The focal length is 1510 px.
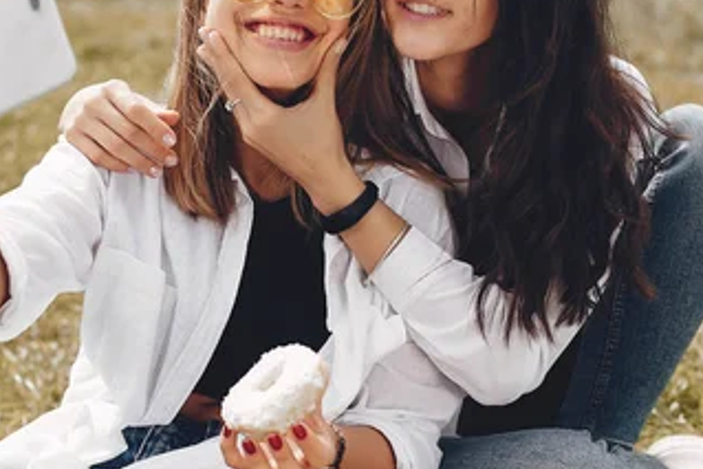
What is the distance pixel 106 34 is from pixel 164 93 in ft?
15.0

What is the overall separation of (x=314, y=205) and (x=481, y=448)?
42cm

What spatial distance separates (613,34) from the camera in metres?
2.26

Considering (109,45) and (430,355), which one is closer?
(430,355)

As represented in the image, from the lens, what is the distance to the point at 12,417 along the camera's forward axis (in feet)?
9.94

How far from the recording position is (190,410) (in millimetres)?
2111

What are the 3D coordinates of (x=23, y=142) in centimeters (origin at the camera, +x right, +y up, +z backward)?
(-109, 31, -504)

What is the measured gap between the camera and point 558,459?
2068 mm

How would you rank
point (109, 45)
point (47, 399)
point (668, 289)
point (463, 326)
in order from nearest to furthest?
1. point (463, 326)
2. point (668, 289)
3. point (47, 399)
4. point (109, 45)

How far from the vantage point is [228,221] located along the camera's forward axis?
2058mm

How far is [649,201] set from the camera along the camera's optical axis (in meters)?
2.31

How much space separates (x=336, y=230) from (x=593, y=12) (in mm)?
501

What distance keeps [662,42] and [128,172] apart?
4.82m

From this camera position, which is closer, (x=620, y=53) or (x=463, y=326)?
(x=463, y=326)

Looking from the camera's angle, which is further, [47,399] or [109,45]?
[109,45]

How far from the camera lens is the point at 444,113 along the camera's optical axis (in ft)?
7.21

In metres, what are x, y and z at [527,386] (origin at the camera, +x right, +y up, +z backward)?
(0.24, -0.21, -2.07)

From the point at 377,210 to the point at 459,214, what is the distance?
0.61 ft

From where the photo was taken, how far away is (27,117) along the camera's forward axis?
5459 mm

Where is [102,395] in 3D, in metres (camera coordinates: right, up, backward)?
(-0.34, -0.22, -2.08)

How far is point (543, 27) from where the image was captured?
2.09 meters

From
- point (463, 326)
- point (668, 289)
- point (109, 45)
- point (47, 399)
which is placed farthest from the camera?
point (109, 45)

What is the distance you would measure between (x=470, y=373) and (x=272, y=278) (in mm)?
312
